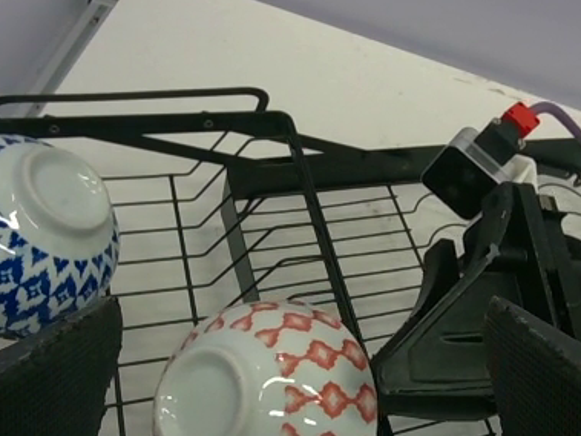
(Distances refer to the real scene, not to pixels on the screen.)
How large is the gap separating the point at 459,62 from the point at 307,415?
0.555 m

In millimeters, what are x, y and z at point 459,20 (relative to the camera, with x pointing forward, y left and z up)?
(654, -186, 217)

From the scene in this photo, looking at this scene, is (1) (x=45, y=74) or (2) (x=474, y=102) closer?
(1) (x=45, y=74)

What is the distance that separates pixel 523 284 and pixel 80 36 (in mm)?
526

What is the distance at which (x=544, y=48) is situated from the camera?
65.4 cm

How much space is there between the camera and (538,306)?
264 millimetres

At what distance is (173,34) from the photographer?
2.046 feet

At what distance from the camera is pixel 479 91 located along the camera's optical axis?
667 mm

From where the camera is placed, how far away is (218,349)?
0.821 ft

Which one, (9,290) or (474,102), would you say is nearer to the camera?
(9,290)

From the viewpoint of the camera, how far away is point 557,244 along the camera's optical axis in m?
0.278

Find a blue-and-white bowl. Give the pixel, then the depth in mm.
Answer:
[5,235], 280 mm

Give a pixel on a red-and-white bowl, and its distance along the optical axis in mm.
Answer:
(270, 415), 237 mm

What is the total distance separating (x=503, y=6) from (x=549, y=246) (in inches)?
17.27

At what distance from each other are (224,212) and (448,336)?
0.249 m

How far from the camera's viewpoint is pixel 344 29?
693 millimetres

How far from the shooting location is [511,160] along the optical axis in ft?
1.098

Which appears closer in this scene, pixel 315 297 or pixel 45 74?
pixel 315 297

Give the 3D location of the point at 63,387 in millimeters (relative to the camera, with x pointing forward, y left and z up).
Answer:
(124, 46, -35)
